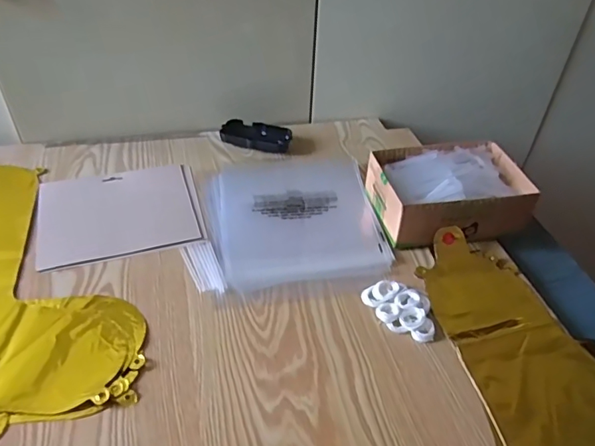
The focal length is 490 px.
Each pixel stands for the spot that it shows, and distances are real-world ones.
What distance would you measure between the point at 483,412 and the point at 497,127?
2.386 ft

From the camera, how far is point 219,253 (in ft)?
1.991

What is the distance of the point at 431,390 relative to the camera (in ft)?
1.586

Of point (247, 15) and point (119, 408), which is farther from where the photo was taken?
point (247, 15)

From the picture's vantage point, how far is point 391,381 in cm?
48.9

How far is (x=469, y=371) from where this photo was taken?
49.8 centimetres

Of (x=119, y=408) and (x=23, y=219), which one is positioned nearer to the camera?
(x=119, y=408)

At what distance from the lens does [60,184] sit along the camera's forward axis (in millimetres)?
696

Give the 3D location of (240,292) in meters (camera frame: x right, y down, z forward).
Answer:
(-0.065, 0.080, 0.565)

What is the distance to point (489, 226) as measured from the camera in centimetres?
62.7

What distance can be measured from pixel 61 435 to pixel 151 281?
18.6 centimetres

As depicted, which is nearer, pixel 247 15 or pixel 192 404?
pixel 192 404

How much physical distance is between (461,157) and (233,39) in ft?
1.248

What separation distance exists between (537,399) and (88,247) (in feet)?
1.723

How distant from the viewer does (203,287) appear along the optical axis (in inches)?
22.32

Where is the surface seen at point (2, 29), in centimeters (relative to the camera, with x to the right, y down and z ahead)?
(-39.9, -26.2, 66.8)

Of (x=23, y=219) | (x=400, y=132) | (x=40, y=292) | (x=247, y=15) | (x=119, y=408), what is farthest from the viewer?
(x=400, y=132)

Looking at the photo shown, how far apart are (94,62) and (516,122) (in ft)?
2.630

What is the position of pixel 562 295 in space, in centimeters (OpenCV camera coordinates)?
(33.9, 9.3, 63.2)

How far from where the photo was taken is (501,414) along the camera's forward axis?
1.521ft

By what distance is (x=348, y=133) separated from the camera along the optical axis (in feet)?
2.781

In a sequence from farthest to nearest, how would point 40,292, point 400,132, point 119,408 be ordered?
point 400,132 → point 40,292 → point 119,408

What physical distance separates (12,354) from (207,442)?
221 mm
